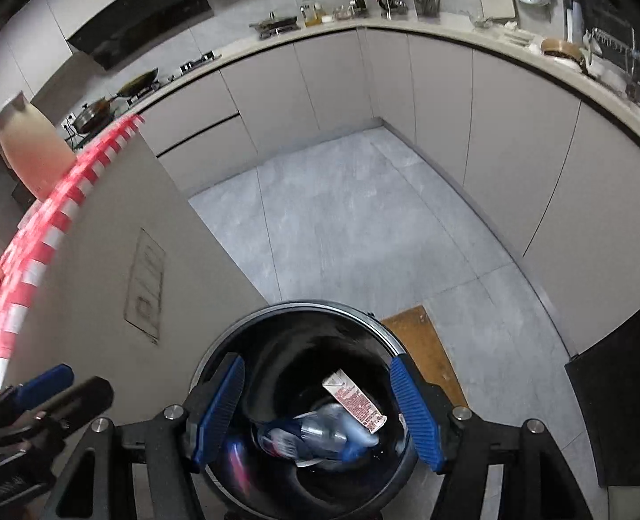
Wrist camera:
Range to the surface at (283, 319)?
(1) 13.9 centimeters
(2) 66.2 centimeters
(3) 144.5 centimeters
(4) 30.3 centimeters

4

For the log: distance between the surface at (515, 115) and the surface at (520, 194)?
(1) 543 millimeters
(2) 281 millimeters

2

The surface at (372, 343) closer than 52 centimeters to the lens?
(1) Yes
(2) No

1

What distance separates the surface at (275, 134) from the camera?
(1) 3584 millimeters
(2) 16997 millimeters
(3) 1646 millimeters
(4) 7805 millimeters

3

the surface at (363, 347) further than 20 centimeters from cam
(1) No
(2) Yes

2

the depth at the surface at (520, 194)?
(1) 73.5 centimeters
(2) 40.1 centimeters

1

